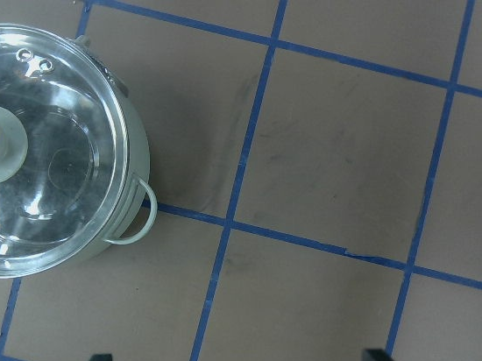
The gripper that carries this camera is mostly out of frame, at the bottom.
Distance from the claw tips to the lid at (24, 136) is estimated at 12 inches.
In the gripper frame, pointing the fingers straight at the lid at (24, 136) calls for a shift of 7 inches left and 4 inches up.
